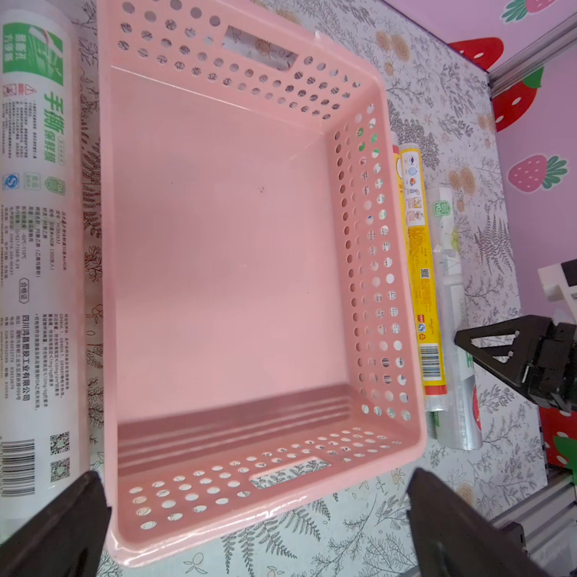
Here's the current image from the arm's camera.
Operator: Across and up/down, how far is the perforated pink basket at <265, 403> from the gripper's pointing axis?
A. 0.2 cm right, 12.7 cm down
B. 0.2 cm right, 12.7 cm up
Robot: A
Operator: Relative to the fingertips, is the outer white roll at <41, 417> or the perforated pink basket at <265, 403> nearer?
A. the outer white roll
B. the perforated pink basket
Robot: A
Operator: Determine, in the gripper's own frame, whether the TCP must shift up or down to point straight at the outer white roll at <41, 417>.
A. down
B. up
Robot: A
